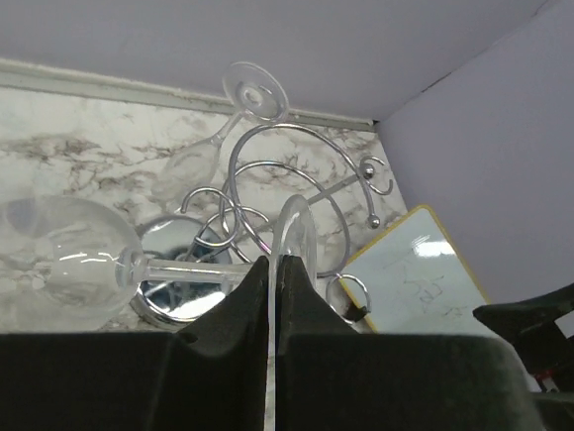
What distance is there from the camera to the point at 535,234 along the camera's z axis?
0.769m

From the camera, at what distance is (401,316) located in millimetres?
668

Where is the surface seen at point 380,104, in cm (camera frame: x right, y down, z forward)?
(22.3, -26.4, 91.6)

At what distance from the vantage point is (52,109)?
1.570 feet

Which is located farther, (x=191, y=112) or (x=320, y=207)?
(x=320, y=207)

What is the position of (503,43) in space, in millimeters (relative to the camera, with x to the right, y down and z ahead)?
(446, -355, 781)

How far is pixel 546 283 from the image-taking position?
2.501 ft

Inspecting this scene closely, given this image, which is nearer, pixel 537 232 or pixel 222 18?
pixel 222 18

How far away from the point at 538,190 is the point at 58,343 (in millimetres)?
897

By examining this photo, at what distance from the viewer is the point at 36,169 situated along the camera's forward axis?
0.441 meters

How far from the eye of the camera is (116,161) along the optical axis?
1.659ft

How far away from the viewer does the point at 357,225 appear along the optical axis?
0.777 metres

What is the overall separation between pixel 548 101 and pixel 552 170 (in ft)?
0.441

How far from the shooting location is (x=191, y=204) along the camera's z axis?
0.553 m

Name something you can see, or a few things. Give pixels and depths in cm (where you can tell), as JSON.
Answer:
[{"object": "yellow-edged whiteboard", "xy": [422, 281], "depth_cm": 67.8}, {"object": "chrome rack", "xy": [175, 294], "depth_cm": 46.8}, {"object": "clear wine glass", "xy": [60, 261]}]

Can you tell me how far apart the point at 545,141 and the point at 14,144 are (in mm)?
872

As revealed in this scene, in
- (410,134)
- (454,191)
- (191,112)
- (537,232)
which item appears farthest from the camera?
(410,134)

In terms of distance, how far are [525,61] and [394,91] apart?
0.261 metres
